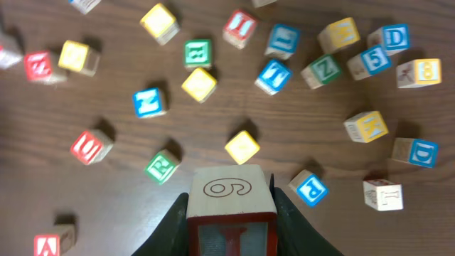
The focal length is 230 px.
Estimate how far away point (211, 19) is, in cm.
30.7
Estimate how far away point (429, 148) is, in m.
0.277
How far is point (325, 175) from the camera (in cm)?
30.7
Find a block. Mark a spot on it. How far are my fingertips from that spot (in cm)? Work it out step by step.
Where the fingertips would meet: at (224, 211), depth ≈ 9.5 cm
Block: at (365, 126), depth ≈ 27.6 cm
Forward = object depth − fingertip depth = 27.6 − 9.5 = 18.1 cm
Right of the fingertips ≈ 17.0 cm
Down from the fingertips ≈ -3.5 cm
Distance = √(forward² + right² + down²) = √(18.1² + 17.0² + (-3.5)²) = 25.1 cm
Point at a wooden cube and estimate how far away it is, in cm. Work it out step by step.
Position in the image: (414, 150)
Edges: (412, 164), (418, 139)
Span in pixels = √((418 − 412)² + (164 − 139)²) = 26 px
Real span ≈ 3.0 cm
Distance from the camera = focal length × real span ÷ span in pixels = 230 × 3.0 ÷ 26 = 26.5 cm
